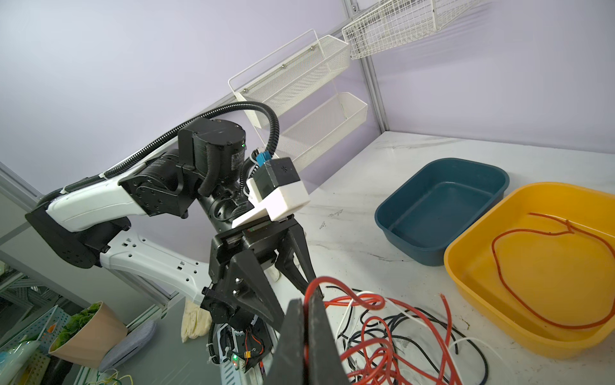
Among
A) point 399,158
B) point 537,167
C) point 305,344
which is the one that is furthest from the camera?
point 399,158

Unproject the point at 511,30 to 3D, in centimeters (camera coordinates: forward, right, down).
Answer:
(45.2, 43.7, -30.6)

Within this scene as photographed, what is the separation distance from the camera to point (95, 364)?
60.7cm

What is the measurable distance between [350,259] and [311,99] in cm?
50.7

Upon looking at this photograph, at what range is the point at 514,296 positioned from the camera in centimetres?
31.9

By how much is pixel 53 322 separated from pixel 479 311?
1405mm

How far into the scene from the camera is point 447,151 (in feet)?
2.07

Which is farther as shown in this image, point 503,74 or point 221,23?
point 221,23

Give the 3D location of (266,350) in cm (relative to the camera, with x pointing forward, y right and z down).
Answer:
(42.8, -7.5, 30.5)

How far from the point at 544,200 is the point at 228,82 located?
74.0 cm

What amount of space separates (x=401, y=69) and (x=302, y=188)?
0.72 m

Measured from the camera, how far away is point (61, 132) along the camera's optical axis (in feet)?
1.67

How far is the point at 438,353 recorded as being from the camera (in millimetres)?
317

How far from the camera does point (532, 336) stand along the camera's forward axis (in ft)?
0.80

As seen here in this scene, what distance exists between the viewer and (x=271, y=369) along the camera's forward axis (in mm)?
61

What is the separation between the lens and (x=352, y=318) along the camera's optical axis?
0.41 metres

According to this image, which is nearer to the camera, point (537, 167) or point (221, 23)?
point (537, 167)
